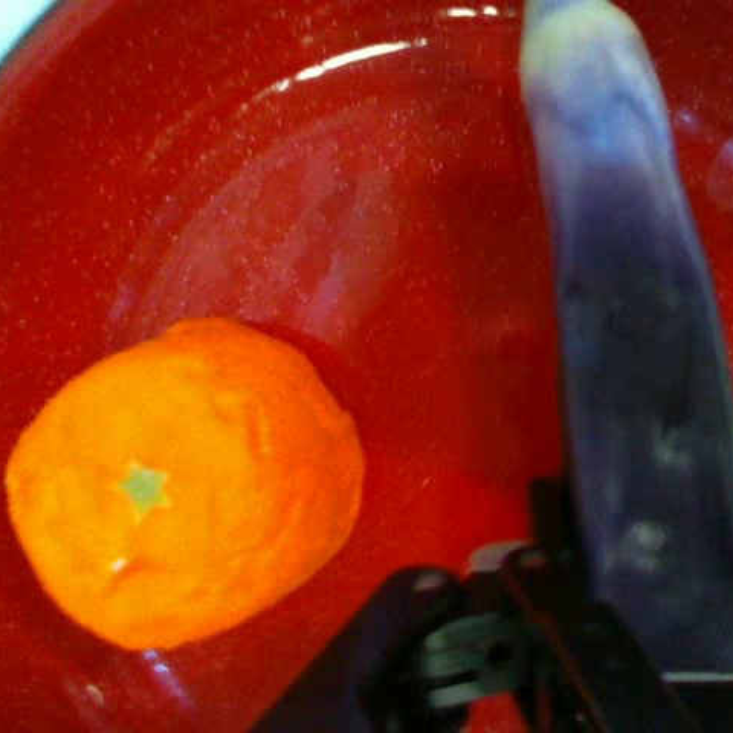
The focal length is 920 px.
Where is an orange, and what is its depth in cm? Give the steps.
Location: (184, 481)
Edge pixels: (31, 561), (340, 406)
Span in the image = sqrt((340 - 31)^2 + (561 - 406)^2) = 346 px
Actual span ≈ 6.6 cm
Depth = focal length * actual span / span in the image = 920 * 6.6 / 346 = 17.5 cm
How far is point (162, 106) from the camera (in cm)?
20.1
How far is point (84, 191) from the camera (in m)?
0.201
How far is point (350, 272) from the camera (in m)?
0.213
